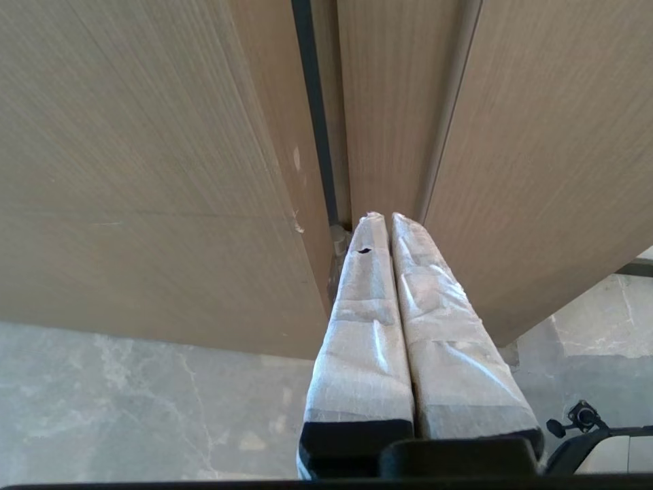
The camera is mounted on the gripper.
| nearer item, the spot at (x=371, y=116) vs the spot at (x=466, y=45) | spot at (x=466, y=45) |
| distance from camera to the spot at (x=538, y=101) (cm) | 22 |
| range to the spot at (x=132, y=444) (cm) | 65 |
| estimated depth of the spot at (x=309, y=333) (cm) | 53 |
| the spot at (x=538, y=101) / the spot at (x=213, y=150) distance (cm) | 16 |
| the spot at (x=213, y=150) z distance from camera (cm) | 20 |
